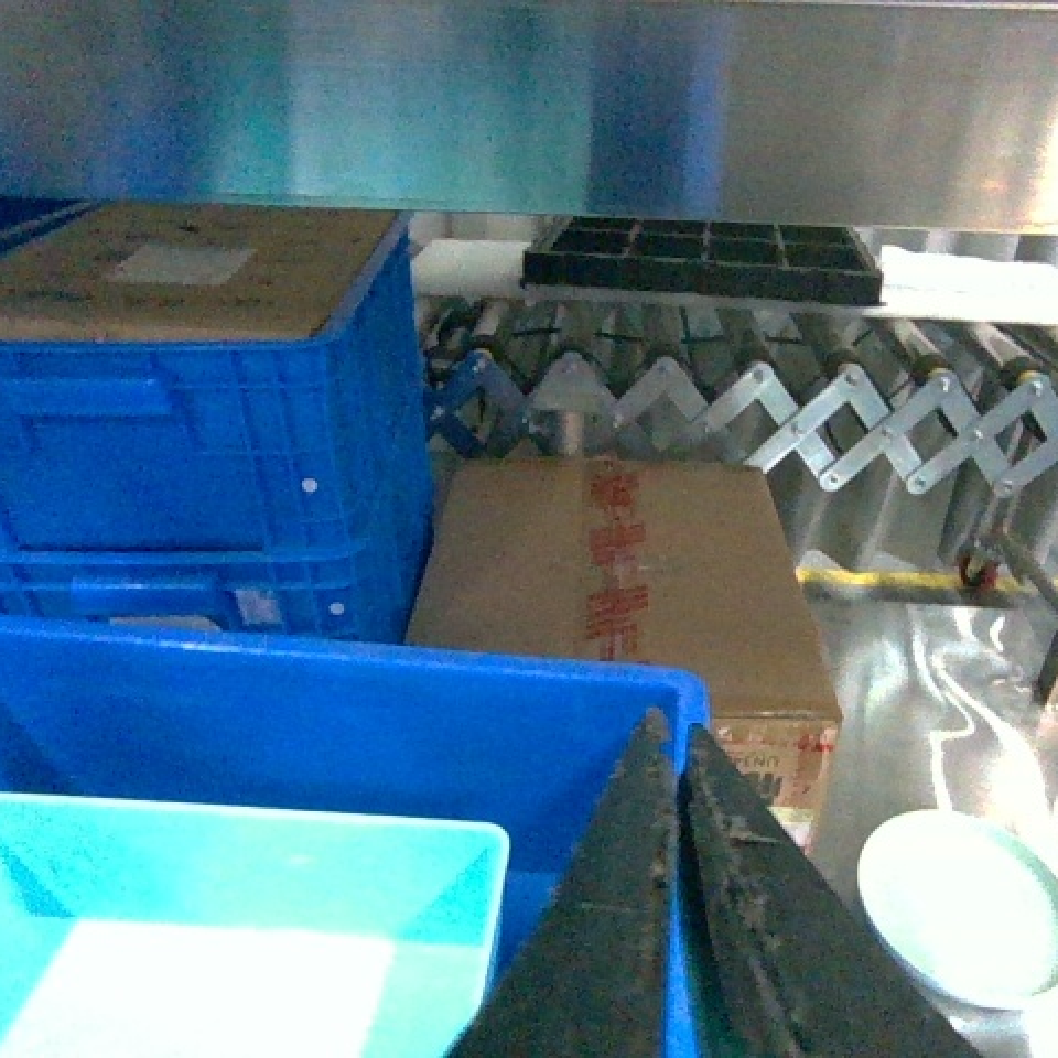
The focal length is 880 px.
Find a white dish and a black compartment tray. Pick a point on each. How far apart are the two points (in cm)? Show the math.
White dish: pixel (968, 904), depth ~ 78.0 cm
Black compartment tray: pixel (704, 261), depth ~ 116.6 cm
Offset in the image plane ~ 72.2 cm
Depth offset = 116.6 - 78.0 = 38.6 cm
Total distance = sqrt(offset in the image plane**2 + depth offset**2) = sqrt(72.2**2 + 38.6**2) = 81.9 cm
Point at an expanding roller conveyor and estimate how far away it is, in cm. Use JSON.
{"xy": [858, 411], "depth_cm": 108.9}
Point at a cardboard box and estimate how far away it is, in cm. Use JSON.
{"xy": [618, 574], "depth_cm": 89.2}
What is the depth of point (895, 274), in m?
1.262
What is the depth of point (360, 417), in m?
0.669
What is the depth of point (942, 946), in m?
0.748
